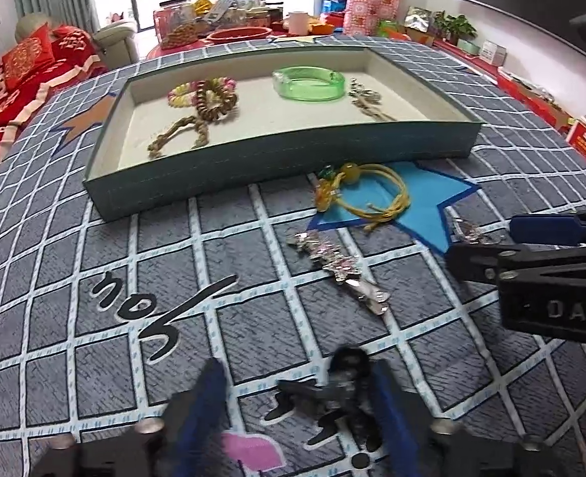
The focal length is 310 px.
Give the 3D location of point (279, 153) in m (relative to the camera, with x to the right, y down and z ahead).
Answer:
(-0.008, -0.052, 0.185)

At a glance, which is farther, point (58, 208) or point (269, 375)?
point (58, 208)

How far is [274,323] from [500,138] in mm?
307

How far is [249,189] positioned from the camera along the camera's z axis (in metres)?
0.195

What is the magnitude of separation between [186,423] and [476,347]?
12.9 cm

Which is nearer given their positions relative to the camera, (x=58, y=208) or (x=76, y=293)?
(x=76, y=293)

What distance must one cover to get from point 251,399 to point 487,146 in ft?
0.953

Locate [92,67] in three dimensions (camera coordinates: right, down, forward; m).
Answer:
(-1.345, -1.230, 1.584)

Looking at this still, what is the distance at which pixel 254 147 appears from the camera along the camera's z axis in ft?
0.580

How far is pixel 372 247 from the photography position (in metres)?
0.164

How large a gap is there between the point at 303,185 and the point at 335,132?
0.131 ft

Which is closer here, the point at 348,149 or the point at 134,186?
the point at 134,186

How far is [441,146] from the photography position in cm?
21.6

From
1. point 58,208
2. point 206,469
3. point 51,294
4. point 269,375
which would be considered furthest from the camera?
point 58,208

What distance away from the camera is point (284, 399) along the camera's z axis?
0.112m

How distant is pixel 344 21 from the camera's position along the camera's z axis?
2.194m

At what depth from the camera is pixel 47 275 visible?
15.3 cm

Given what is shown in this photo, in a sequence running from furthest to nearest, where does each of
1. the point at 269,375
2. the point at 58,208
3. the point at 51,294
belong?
the point at 58,208
the point at 51,294
the point at 269,375

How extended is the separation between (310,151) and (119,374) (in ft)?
0.535

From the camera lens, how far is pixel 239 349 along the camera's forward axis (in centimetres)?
12.6

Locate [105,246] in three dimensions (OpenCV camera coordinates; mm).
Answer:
(-114, 1, 167)

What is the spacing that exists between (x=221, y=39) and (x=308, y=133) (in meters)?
0.744

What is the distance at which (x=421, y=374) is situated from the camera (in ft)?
0.385
